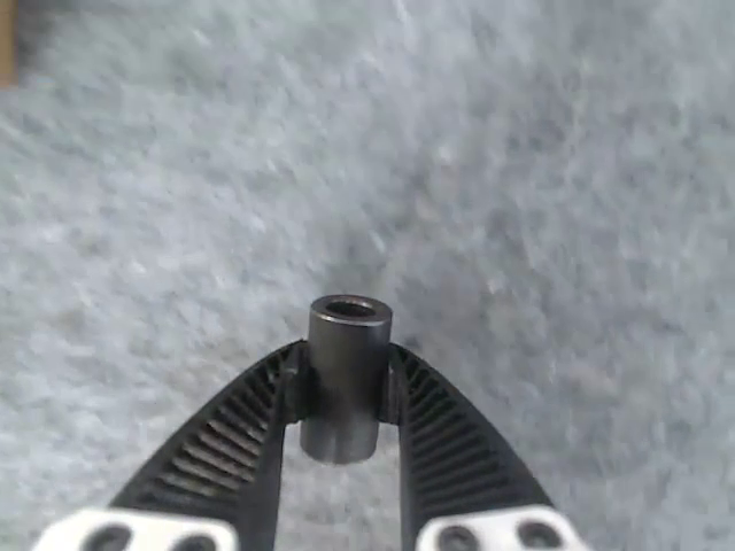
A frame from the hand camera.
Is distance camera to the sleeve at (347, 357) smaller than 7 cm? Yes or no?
No.
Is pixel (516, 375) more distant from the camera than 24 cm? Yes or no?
No.
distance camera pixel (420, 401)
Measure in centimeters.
10.8 cm.
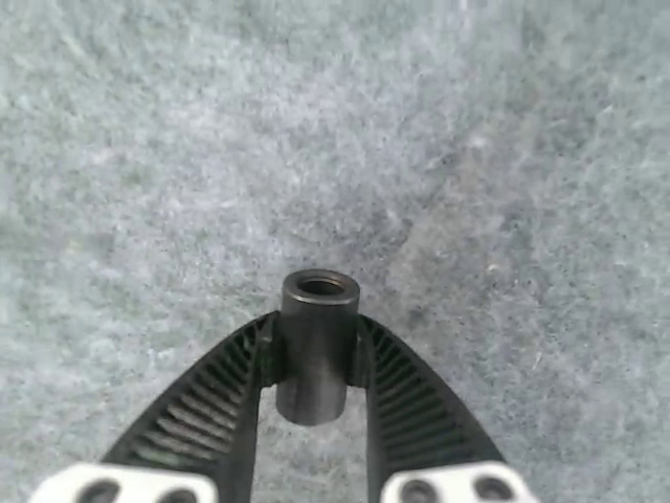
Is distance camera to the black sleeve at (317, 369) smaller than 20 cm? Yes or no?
Yes.
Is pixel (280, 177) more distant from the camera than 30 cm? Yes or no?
No.
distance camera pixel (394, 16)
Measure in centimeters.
12.2 cm.
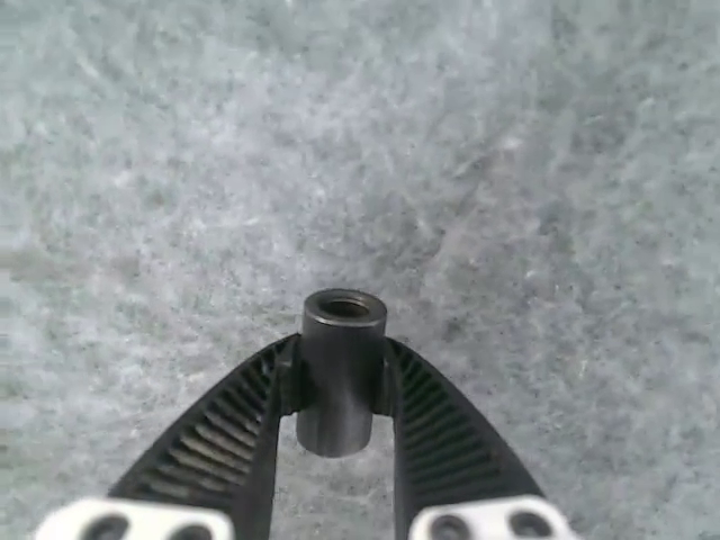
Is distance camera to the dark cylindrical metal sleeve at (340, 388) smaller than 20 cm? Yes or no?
Yes.
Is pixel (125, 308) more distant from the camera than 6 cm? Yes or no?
Yes.
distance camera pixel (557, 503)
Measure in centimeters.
15.2 cm.
